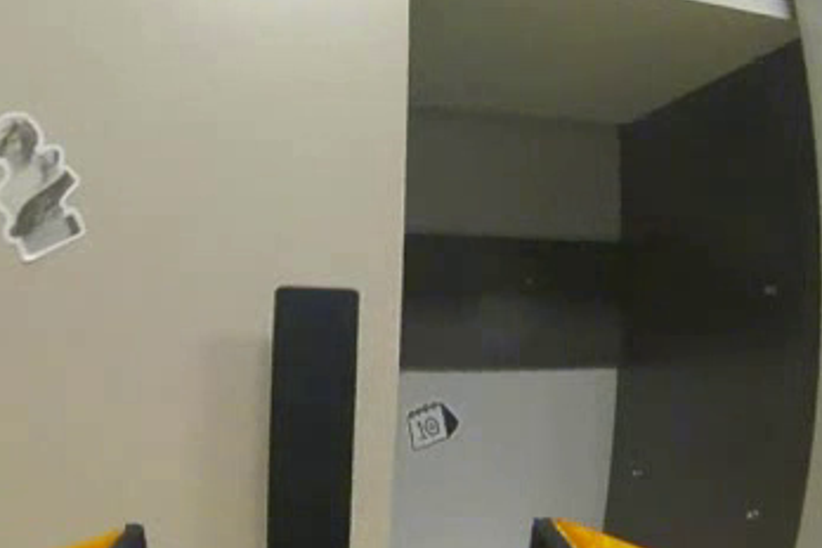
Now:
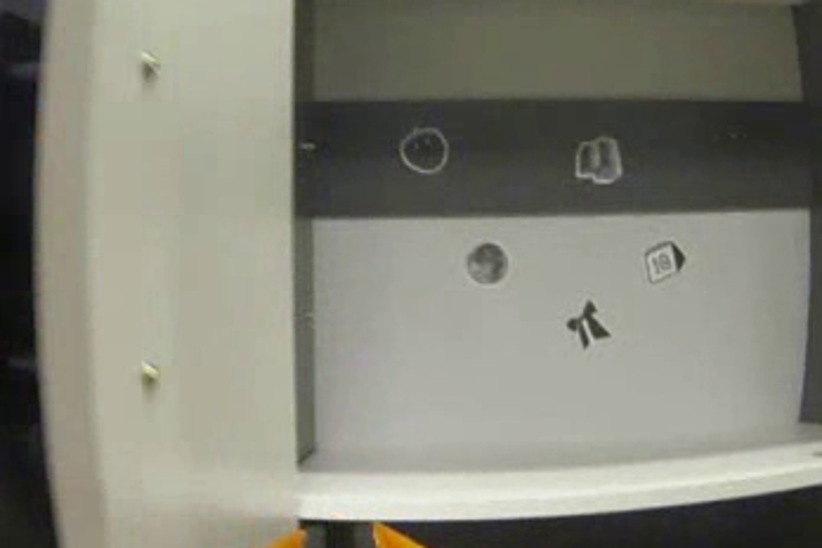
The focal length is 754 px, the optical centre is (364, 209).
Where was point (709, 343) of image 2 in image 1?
[478, 529]
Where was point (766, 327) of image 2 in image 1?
[550, 495]
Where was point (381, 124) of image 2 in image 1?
hidden
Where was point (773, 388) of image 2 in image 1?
out of view
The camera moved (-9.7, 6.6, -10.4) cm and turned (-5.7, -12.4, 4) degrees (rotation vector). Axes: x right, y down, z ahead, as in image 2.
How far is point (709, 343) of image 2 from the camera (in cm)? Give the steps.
Same point in image 1: (478, 529)
Lens distortion: too large to triangulate
Depth by eye ≈ 64.6 cm
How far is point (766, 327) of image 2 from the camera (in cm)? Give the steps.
Same point in image 1: (550, 495)
Lens distortion: too large to triangulate
Depth by eye ≈ 64.1 cm
